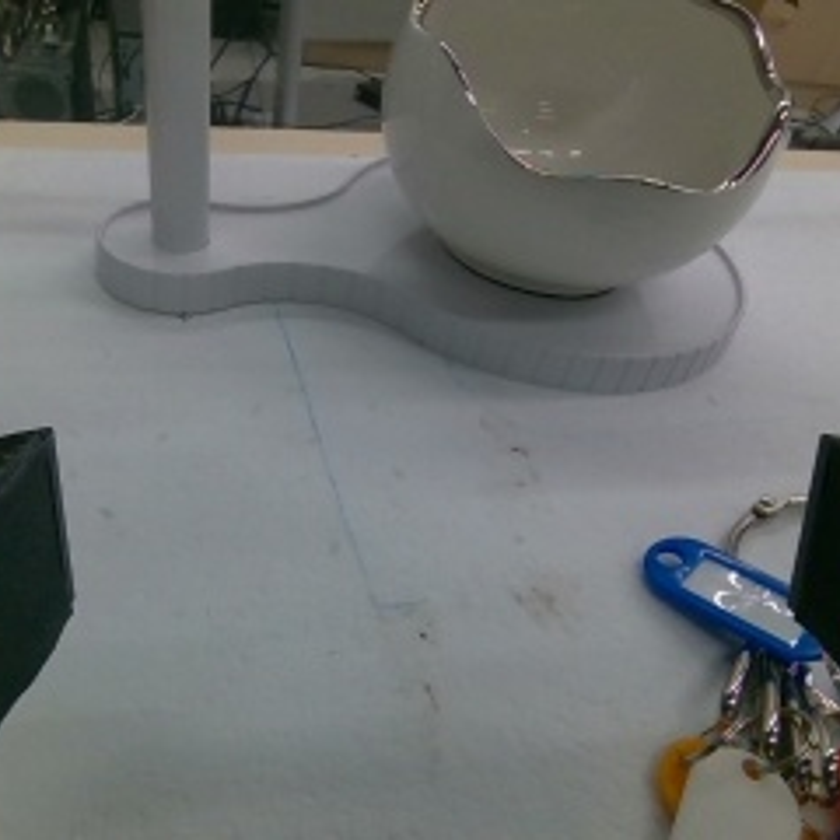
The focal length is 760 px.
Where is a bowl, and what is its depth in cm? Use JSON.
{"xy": [586, 113], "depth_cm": 30.7}
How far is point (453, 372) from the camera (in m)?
0.26
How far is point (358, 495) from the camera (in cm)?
21.0
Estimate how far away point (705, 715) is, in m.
0.17
